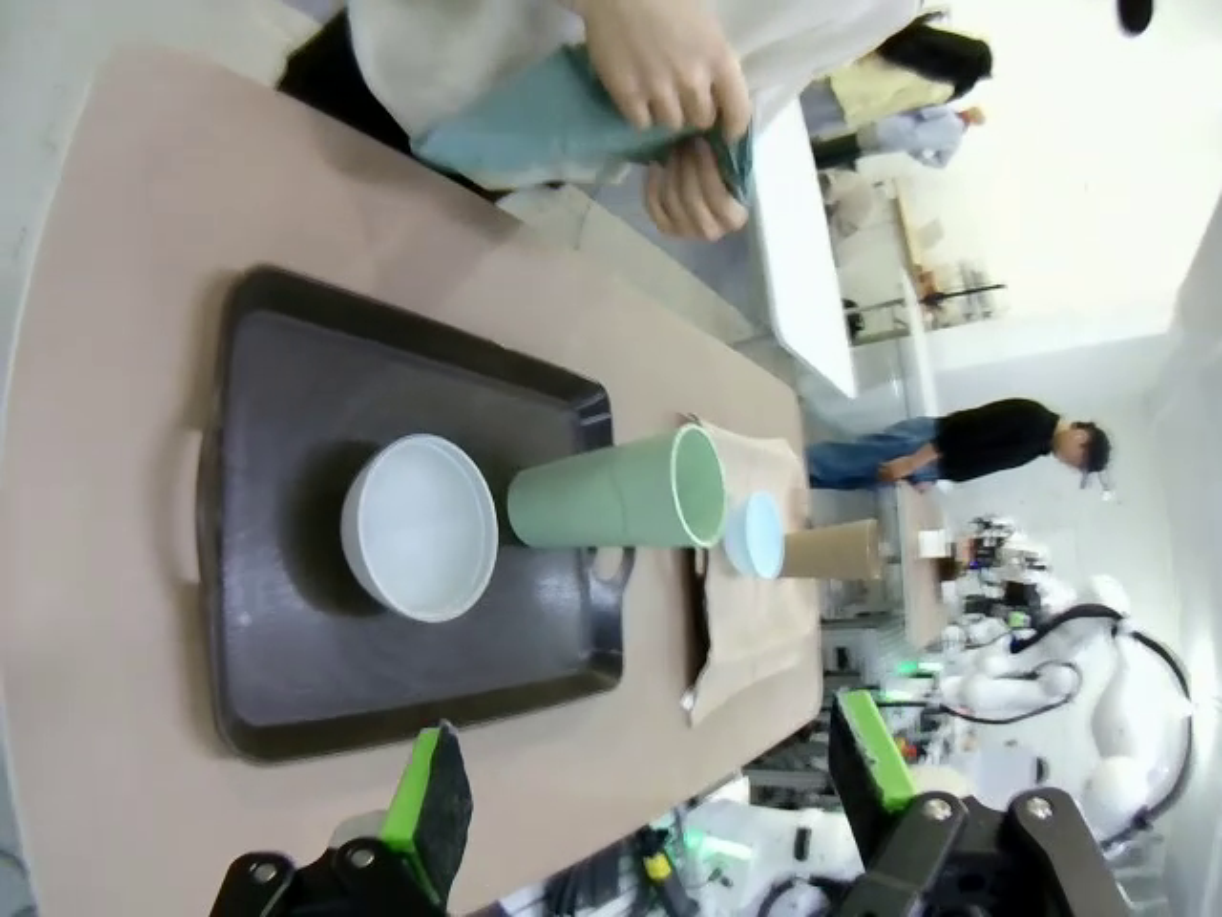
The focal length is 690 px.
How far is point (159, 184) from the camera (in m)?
0.341
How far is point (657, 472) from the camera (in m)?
0.488
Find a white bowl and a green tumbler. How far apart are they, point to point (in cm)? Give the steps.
White bowl: at (417, 530), depth ~ 46.8 cm
Green tumbler: at (652, 491), depth ~ 48.8 cm
Offset in the image plane ~ 16.6 cm
Depth offset = 48.8 - 46.8 = 2.0 cm
Straight-line distance = sqrt(offset in the image plane**2 + depth offset**2) = sqrt(16.6**2 + 2.0**2) = 16.7 cm
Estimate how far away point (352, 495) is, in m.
0.421
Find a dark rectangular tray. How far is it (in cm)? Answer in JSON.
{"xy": [329, 373], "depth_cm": 46.0}
